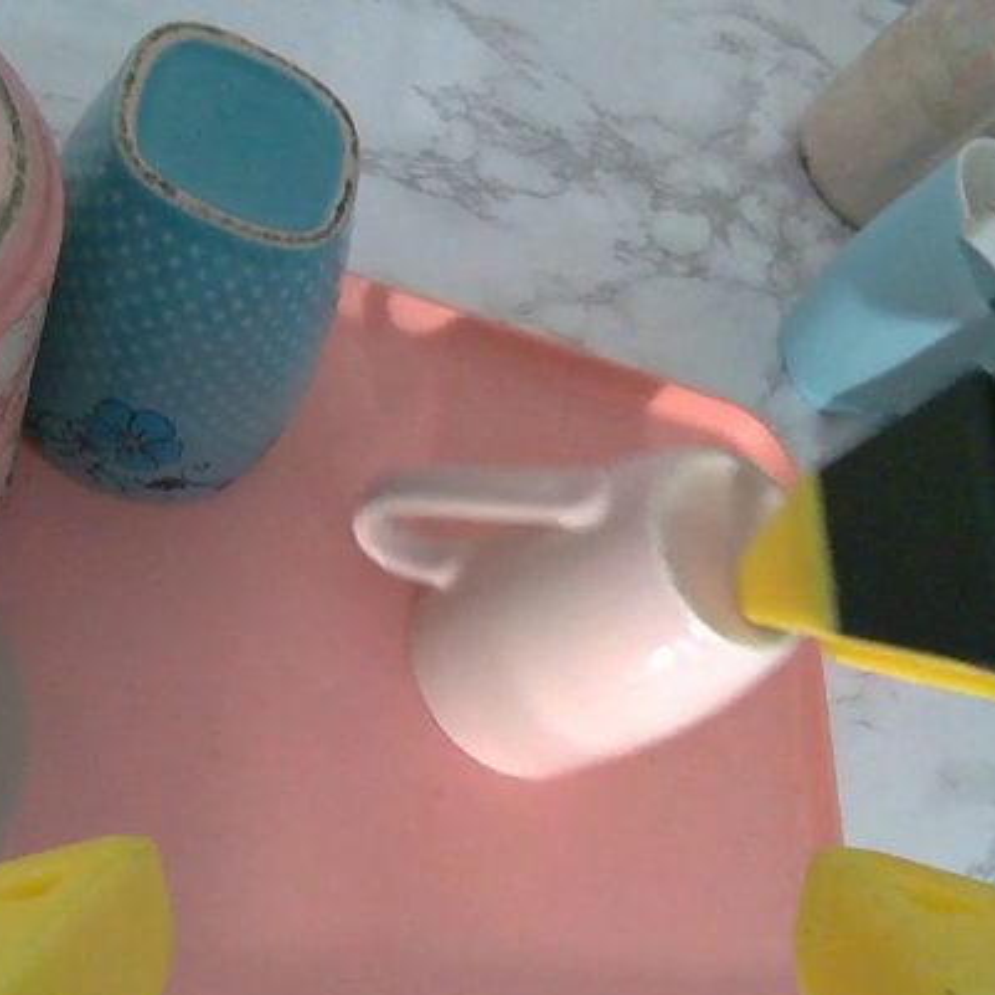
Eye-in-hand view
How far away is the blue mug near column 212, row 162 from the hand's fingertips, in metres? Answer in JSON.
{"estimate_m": 0.160}
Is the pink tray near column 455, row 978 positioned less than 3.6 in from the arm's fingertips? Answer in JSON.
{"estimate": false}
